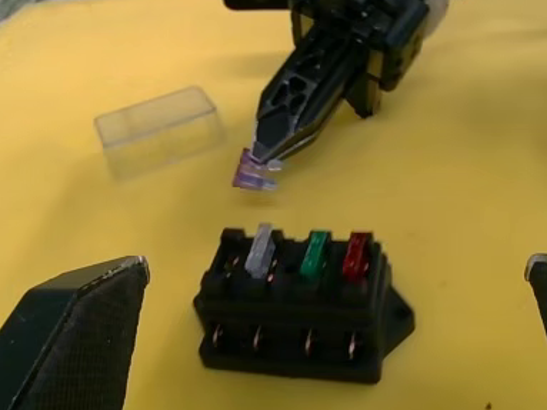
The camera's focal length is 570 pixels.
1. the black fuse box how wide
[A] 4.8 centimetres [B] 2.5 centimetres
[A] 4.8 centimetres
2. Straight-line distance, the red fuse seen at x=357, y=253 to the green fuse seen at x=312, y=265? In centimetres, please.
1.5 centimetres.
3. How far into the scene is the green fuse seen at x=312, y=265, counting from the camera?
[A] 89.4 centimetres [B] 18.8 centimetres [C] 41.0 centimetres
[B] 18.8 centimetres
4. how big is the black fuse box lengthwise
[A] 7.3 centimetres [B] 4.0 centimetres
[A] 7.3 centimetres
